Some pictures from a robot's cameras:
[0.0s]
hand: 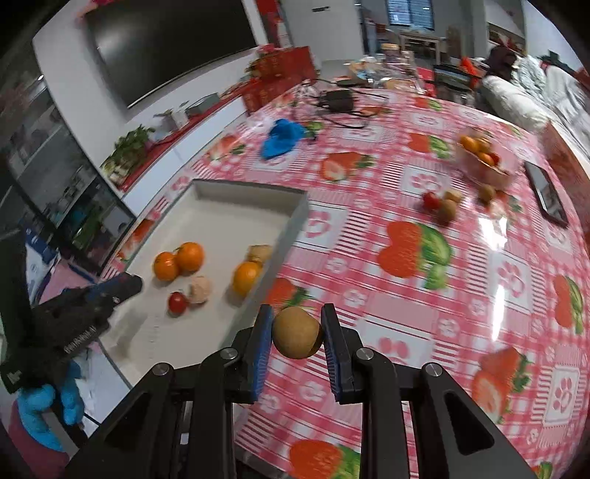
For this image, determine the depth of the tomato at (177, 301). 21.8 cm
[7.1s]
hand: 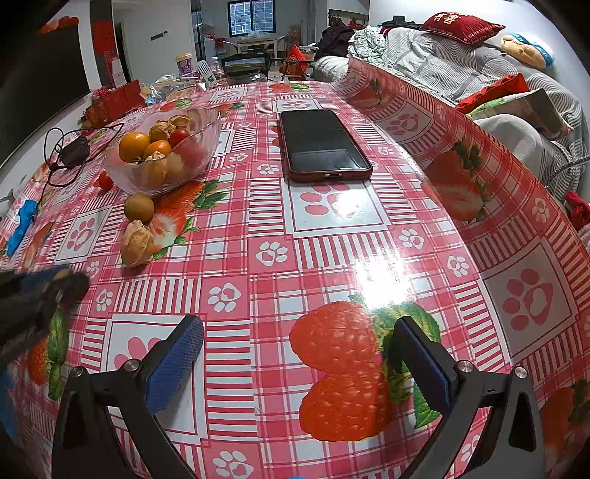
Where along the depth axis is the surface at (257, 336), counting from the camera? 11.0 cm
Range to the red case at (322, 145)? 20.3 cm
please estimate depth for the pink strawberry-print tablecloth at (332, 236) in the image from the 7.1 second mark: 14.9 cm
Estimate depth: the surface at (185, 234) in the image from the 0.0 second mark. 30.9 cm
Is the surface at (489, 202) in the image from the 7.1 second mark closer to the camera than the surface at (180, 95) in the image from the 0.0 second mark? yes
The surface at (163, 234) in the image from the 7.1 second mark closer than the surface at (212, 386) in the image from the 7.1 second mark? no
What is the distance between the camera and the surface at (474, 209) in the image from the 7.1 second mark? 14.8 cm
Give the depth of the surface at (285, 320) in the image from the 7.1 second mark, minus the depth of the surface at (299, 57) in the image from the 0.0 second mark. -182.9 cm
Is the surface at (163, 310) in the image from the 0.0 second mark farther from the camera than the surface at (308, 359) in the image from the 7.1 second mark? yes
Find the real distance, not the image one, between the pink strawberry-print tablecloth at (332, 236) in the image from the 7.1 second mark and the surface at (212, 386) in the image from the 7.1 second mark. 11.6 cm
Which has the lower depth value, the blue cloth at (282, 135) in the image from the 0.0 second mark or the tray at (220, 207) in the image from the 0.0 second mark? the tray
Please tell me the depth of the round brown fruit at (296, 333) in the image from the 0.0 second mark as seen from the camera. 9.9 cm
